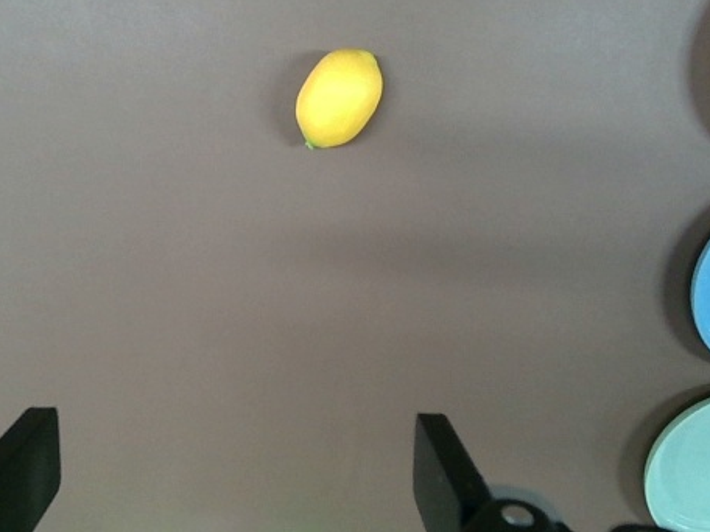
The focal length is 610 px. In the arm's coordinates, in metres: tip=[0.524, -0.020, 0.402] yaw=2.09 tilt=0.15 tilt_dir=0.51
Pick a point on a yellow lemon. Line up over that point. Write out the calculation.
Yellow lemon: pixel (341, 91)
Going straight down, the gripper lands at: (264, 179)
Error right in the image ≈ 0.065 m
Error up in the image ≈ 0.082 m
Image right, in the arm's axes = (cos(yaw), sin(yaw)) = (cos(2.09), sin(2.09)) = (-0.496, 0.868)
Image up, in the arm's axes = (-sin(yaw), cos(yaw)) = (-0.868, -0.496)
Move = error right · image right + error up · image up = 0.065 · (-0.496, 0.868) + 0.082 · (-0.868, -0.496) = (-0.103, 0.016) m
Target = tip + move = (0.524, -0.020) + (-0.103, 0.016) = (0.421, -0.004) m
Length of the move = √((-0.103)² + 0.016²) = 0.104 m
Lined up to begin with (within 0.02 m)? 0.104 ≥ 0.02, so no
